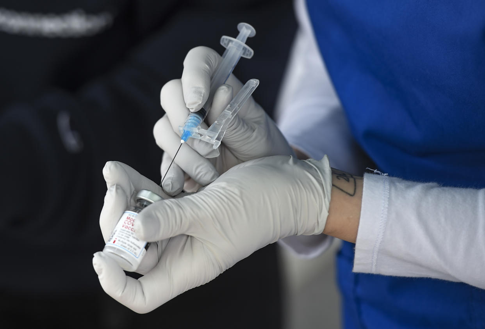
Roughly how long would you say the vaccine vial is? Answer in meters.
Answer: approx. 0.042m
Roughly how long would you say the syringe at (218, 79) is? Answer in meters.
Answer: approx. 0.115m
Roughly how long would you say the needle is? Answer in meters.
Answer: approx. 0.030m
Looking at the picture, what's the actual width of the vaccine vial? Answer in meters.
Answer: approx. 0.020m
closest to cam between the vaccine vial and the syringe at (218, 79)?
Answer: the vaccine vial
